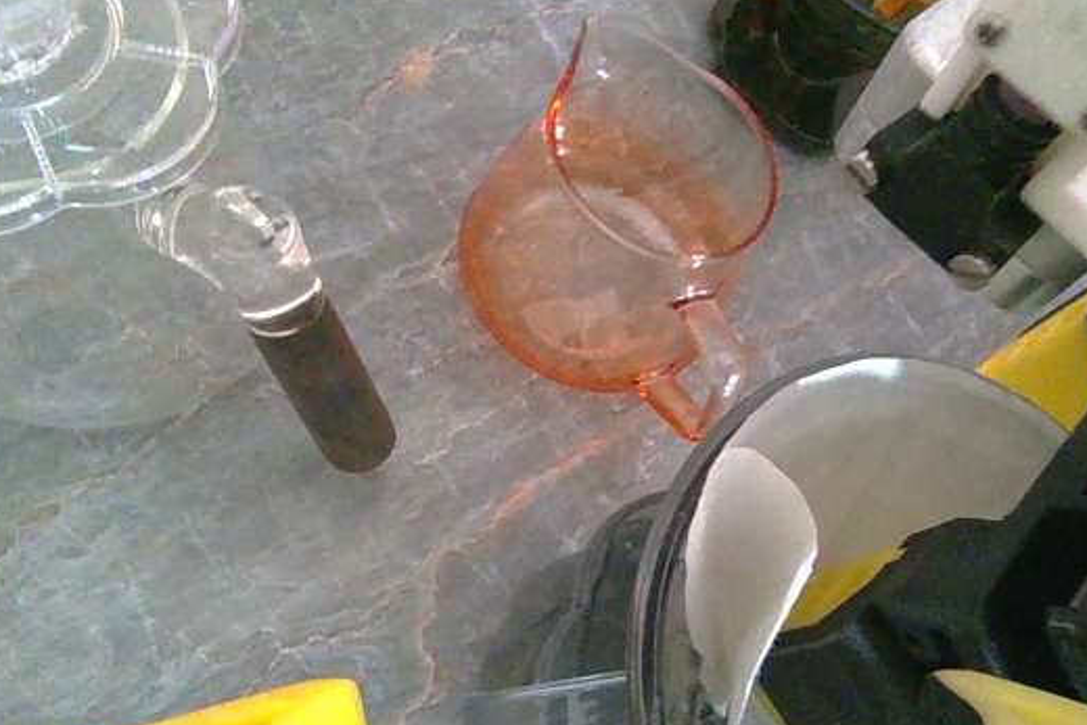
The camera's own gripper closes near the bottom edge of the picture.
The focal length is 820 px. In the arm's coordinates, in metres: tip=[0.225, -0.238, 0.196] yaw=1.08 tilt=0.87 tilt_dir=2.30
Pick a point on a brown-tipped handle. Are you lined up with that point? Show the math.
Brown-tipped handle: at (316, 364)
Going straight down, the gripper lands at: (577, 716)
Error right in the picture: about -0.043 m
Error up in the picture: about 0.082 m
Picture right, in the arm's axes = (cos(yaw), sin(yaw)) = (cos(1.08), sin(1.08)) = (0.471, 0.882)
Picture up, in the arm's axes = (-sin(yaw), cos(yaw)) = (-0.882, 0.471)
Move = error right * picture right + error up * picture up = -0.043 * (0.471, 0.882) + 0.082 * (-0.882, 0.471) = (-0.093, 0.001) m
Target = tip + move = (0.225, -0.238) + (-0.093, 0.001) = (0.132, -0.237) m
Length of the move = sqrt((-0.093)^2 + 0.001^2) = 0.093 m
Lined up (within 0.02 m)? 0.093 >= 0.02, so no
